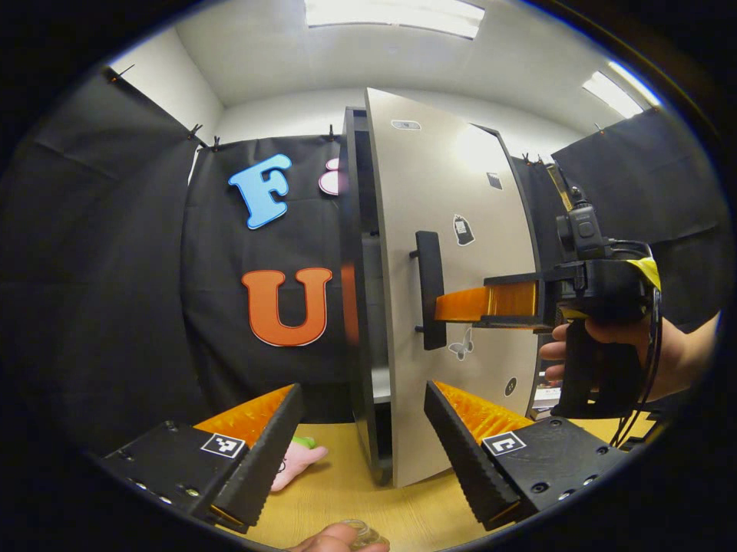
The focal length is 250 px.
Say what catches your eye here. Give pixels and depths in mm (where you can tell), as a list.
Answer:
- grey cabinet [355, 268]: 336 mm
- dark bar handle [428, 289]: 271 mm
- pink soft toy [298, 460]: 397 mm
- table [340, 506]

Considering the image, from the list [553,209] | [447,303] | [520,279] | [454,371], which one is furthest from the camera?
[553,209]

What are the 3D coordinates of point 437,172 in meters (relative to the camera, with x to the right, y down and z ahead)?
(0.104, -0.178, 0.328)

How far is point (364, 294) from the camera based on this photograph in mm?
329

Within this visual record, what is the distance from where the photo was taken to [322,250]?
2.677 ft

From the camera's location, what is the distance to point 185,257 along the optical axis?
0.69m

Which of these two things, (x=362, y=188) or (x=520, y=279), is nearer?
(x=520, y=279)

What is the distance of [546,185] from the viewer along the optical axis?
111.4cm

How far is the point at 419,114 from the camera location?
1.118ft

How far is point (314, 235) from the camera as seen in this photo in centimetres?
82.3

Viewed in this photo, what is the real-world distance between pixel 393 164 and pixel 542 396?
2.416ft

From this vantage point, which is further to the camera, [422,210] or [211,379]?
[211,379]

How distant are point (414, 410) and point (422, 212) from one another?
294mm

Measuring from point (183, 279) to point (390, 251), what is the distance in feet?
2.55

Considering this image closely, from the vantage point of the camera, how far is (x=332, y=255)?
32.15 inches

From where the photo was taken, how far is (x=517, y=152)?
4.130ft

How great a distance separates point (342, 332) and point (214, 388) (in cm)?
54.4

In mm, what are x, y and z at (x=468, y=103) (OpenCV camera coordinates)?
(858, -1702, 1477)
